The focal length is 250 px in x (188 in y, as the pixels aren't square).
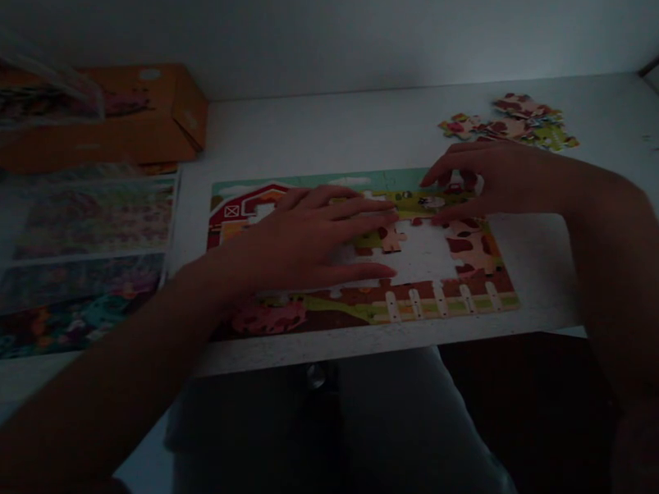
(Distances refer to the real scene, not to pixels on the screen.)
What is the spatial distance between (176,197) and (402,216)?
0.864ft

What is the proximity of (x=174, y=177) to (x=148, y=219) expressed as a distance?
0.074 metres

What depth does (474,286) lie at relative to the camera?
244mm

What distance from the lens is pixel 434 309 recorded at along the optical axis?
0.241 metres

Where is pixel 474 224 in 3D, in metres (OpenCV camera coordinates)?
(0.162, -0.033, 0.263)

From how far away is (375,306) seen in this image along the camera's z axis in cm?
24.9

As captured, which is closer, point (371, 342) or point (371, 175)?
point (371, 342)

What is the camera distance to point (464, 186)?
0.281 metres

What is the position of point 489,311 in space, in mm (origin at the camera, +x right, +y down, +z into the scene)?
(158, 85, 235)

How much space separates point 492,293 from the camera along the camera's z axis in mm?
239

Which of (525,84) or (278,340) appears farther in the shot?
(525,84)

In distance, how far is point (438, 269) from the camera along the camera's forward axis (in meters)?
0.255

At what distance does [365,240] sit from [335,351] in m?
0.145

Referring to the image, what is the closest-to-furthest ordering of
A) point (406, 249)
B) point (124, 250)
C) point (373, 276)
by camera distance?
point (373, 276) → point (406, 249) → point (124, 250)

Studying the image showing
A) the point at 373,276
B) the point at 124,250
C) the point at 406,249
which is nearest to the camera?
the point at 373,276

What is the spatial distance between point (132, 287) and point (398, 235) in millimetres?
280

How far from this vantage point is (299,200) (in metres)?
0.242

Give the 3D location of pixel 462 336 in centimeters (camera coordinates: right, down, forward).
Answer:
(12.8, 11.2, 23.1)

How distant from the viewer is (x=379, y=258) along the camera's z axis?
0.265m

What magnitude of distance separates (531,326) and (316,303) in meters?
0.213

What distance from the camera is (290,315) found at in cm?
25.6

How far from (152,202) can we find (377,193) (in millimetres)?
258

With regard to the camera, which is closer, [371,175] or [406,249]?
[406,249]
